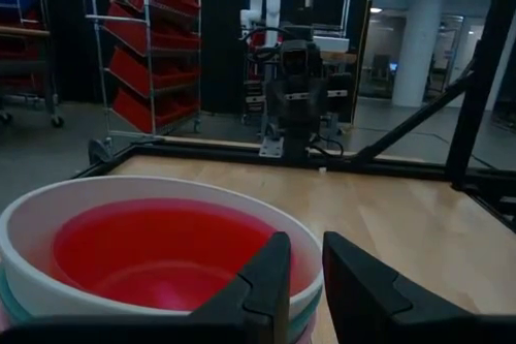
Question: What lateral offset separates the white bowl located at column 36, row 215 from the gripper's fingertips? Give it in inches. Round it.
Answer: Left: 5 in

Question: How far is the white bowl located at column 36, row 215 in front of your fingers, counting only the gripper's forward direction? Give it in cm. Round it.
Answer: 4 cm

